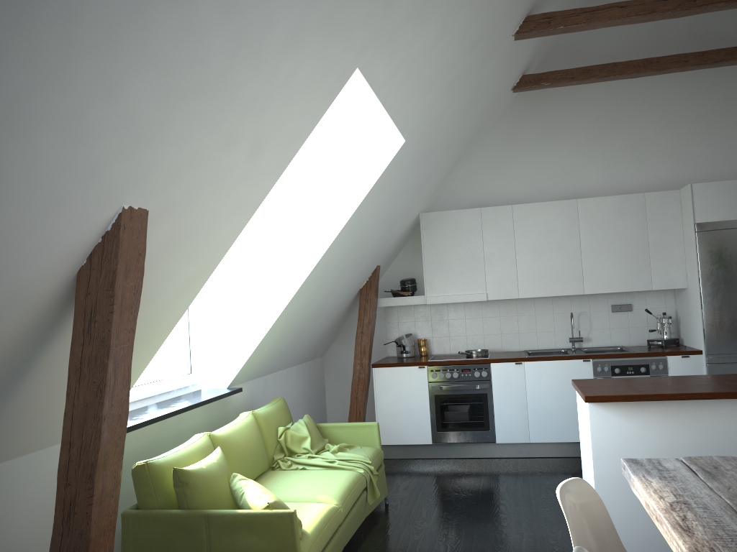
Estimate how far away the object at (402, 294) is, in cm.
657.4
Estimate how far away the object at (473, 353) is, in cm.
630.4
